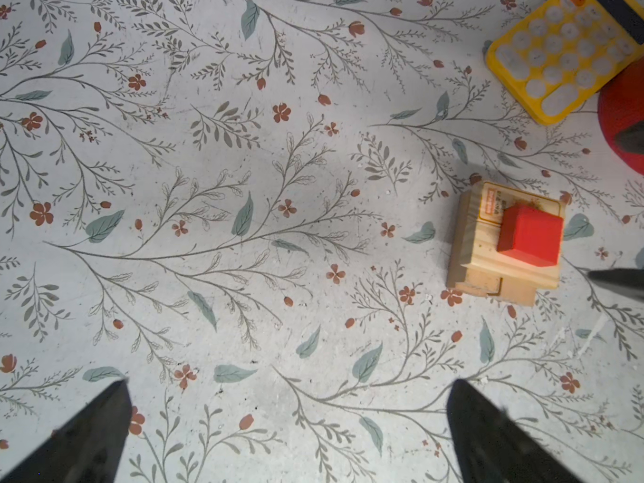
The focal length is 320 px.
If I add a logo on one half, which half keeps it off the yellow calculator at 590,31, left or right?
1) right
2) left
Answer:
2
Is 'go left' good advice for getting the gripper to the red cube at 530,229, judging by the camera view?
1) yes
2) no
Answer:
2
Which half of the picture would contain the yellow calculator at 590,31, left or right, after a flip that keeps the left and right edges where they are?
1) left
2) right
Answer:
2
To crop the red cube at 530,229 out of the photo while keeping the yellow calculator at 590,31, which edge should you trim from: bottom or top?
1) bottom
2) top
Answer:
1
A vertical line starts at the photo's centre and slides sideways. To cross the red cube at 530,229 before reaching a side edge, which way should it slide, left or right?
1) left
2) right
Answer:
2
